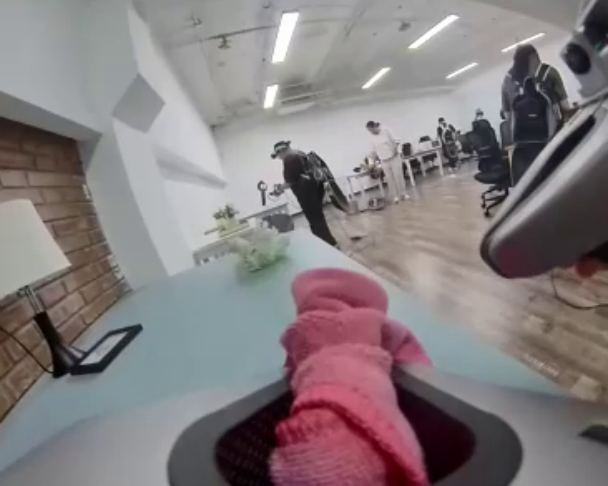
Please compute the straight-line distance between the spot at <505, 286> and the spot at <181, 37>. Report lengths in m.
Roughly 3.91 m.

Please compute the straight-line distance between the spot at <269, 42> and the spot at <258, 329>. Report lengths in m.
Roughly 4.01 m.

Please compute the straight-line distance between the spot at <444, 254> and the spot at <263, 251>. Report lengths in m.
Roughly 1.84 m.

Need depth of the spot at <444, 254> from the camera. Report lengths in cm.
Approximately 195 cm.

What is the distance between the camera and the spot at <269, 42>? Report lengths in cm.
Roughly 302 cm from the viewpoint.

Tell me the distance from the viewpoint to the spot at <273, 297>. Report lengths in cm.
About 47 cm.

